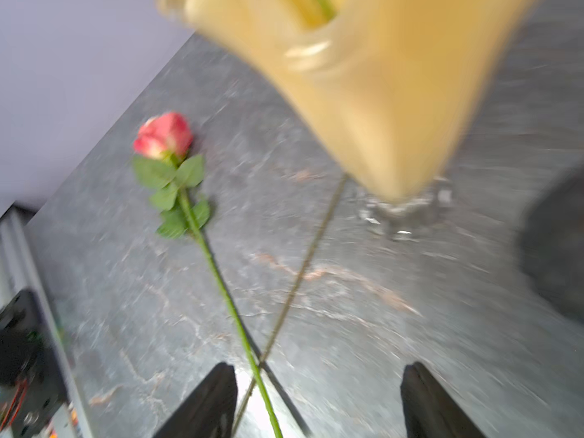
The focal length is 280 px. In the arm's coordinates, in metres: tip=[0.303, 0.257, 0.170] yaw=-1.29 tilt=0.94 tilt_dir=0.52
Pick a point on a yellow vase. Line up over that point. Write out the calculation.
Yellow vase: pixel (381, 76)
Where the gripper would land: (375, 369)
Gap right in the picture ≈ 0.033 m
Gap up in the picture ≈ 0.080 m
Picture right, in the arm's axes = (cos(yaw), sin(yaw)) = (cos(-1.29), sin(-1.29)) = (0.277, -0.961)
Picture up, in the arm's axes = (-sin(yaw), cos(yaw)) = (0.961, 0.277)
Move = gap right · picture right + gap up · picture up = 0.033 · (0.277, -0.961) + 0.080 · (0.961, 0.277) = (0.086, -0.010) m
New position = tip + move = (0.303, 0.257) + (0.086, -0.010) = (0.389, 0.247) m
Distance to move = √(0.086² + (-0.010)²) = 0.087 m
Already lined up (within 0.02 m)? 0.087 ≥ 0.02, so no
